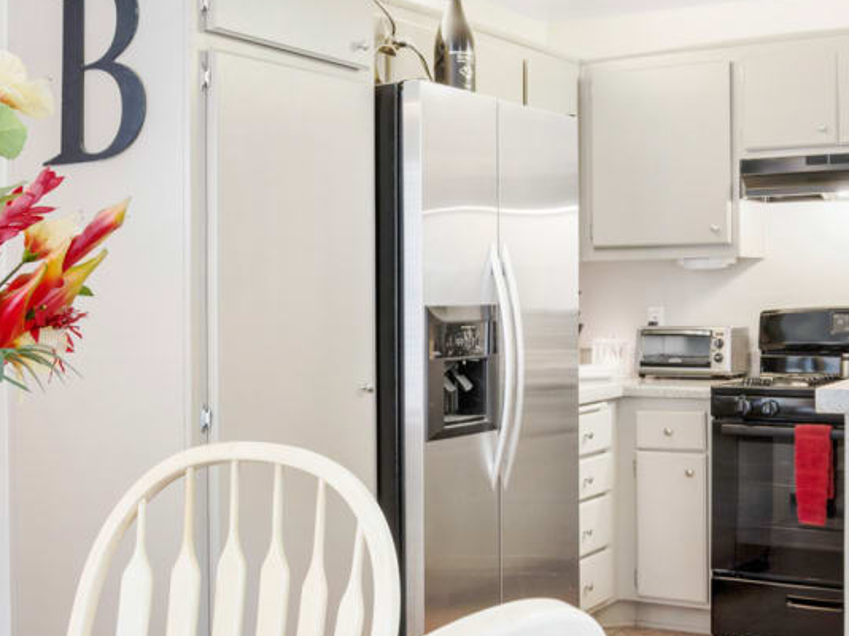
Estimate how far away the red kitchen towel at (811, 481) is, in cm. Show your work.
Endpoints: (813, 423), (813, 526)
Real span ≈ 35.1 cm
Apparent span = 526 − 423 = 103 px
Focal length ≈ 1260 px
Depth = focal length × real span ÷ apparent span = 1260 × 35.1 ÷ 103 = 429.4 cm
